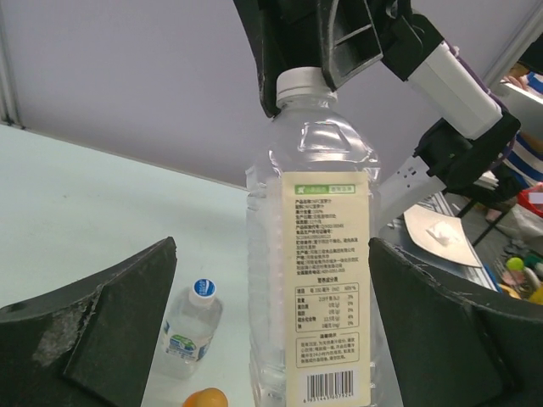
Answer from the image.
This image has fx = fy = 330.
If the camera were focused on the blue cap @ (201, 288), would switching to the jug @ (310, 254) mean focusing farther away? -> No
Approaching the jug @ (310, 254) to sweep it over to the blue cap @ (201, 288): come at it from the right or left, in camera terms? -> Right
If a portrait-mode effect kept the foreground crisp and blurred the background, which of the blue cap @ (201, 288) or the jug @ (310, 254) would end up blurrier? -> The blue cap
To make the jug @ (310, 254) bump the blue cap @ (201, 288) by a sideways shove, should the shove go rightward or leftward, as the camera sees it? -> Leftward
